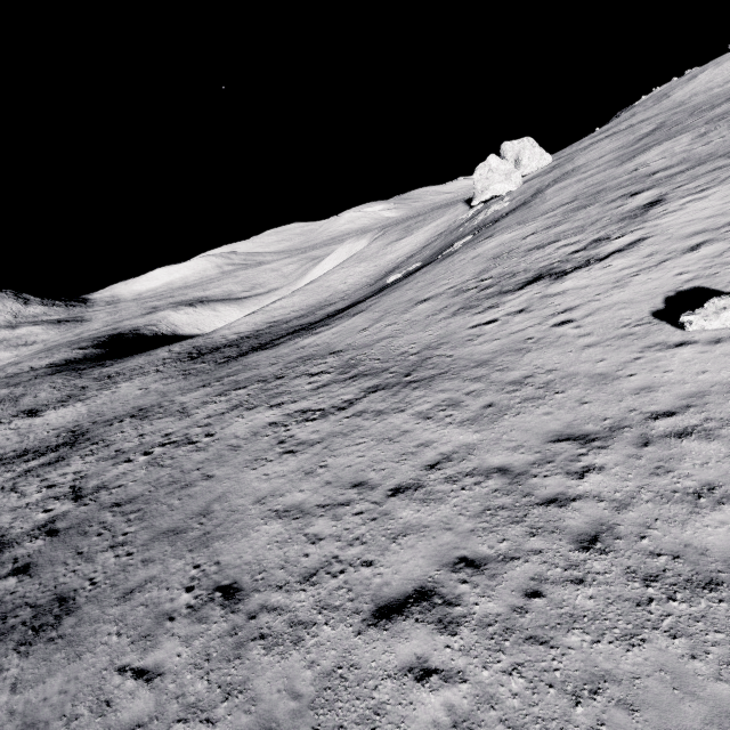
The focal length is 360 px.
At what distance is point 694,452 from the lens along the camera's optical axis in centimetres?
725

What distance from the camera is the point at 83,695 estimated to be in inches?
306

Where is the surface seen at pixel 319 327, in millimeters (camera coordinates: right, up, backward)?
(-4135, 3402, -33500)

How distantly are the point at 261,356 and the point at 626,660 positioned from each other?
31.2 meters

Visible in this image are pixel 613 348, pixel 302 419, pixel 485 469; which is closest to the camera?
pixel 485 469

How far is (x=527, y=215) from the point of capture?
2959 cm

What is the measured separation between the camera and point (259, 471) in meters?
13.5

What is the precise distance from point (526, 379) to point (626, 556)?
20.5 feet

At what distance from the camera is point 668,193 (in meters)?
19.3

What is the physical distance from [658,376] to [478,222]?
127 feet

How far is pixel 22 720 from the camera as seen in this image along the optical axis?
7.73 m

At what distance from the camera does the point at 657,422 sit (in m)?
8.20

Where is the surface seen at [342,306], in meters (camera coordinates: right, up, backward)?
(-2.74, 7.24, -45.00)

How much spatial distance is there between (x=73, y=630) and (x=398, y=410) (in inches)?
436

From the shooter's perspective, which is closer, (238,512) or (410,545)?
(410,545)

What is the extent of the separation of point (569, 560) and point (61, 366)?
96.1 metres

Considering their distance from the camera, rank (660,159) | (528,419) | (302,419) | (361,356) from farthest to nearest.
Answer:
(660,159), (361,356), (302,419), (528,419)

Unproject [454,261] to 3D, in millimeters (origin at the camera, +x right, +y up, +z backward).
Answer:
(6945, 8007, -28312)

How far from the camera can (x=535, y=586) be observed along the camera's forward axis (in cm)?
630

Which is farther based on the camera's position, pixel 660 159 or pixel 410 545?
pixel 660 159

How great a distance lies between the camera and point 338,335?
26.6m

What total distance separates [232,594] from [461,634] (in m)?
5.61

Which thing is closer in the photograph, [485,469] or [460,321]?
[485,469]
